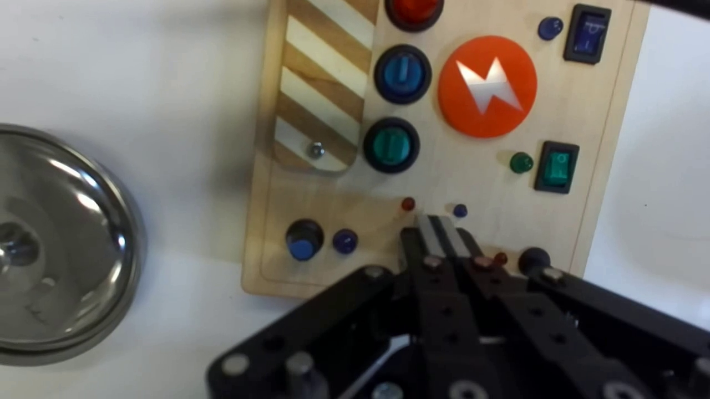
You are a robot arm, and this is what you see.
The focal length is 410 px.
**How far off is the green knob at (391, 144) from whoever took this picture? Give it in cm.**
16.0

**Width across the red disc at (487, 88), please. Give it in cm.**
3.9

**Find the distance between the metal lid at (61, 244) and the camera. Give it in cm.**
16.1

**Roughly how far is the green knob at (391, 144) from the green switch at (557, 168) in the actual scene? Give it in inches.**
2.8

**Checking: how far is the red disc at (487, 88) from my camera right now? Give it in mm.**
160

